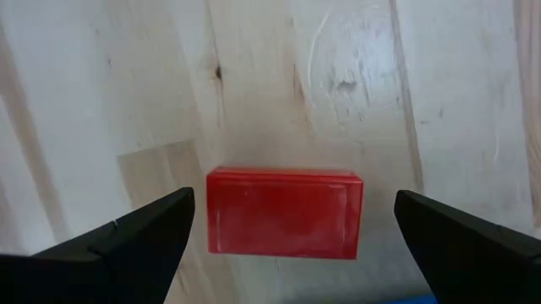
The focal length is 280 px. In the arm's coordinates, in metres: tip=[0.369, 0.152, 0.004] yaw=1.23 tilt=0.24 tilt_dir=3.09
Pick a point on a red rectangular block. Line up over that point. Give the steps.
Red rectangular block: pixel (284, 210)
Going straight down, the gripper lands at: (297, 199)
Offset right in the image ≈ -0.005 m
Offset up in the image ≈ -0.005 m
Image right, in the arm's axes = (cos(yaw), sin(yaw)) = (cos(1.23), sin(1.23)) = (0.334, 0.942)
Image up, in the arm's axes = (-sin(yaw), cos(yaw)) = (-0.942, 0.334)
Move = offset right · image right + offset up · image up = -0.005 · (0.334, 0.942) + (-0.005) · (-0.942, 0.334) = (0.003, -0.006) m
New position = tip + move = (0.369, 0.152) + (0.003, -0.006) = (0.372, 0.146) m
Distance to move = √(0.003² + (-0.006)²) = 0.007 m
Lined up to begin with (within 0.02 m)? 0.007 < 0.02, so yes
